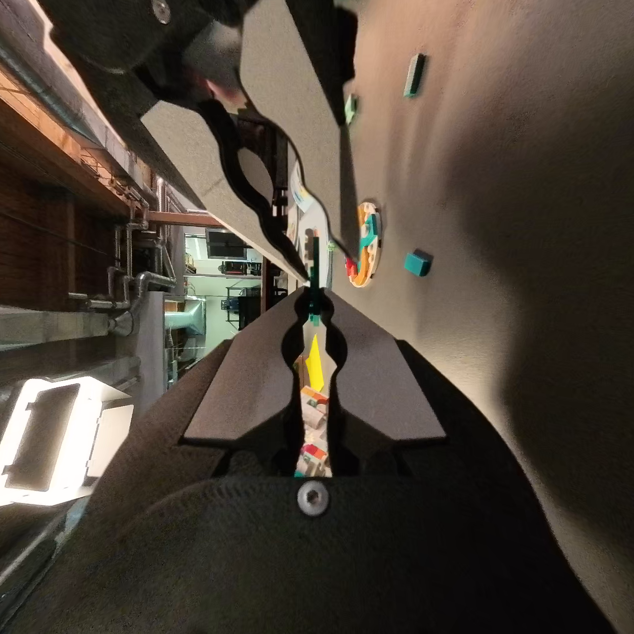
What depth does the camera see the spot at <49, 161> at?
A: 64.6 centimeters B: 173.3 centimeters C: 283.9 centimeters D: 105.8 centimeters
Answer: C: 283.9 centimeters
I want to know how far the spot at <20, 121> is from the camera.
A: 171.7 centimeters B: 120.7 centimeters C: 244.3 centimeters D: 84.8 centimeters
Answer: C: 244.3 centimeters
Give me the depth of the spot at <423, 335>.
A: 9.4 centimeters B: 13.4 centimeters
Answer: B: 13.4 centimeters
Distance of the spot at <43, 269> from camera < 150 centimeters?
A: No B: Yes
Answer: A: No
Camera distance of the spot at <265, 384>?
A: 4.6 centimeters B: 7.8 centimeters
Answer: B: 7.8 centimeters
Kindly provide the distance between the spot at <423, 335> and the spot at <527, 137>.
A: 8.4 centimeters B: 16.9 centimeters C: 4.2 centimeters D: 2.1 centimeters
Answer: A: 8.4 centimeters
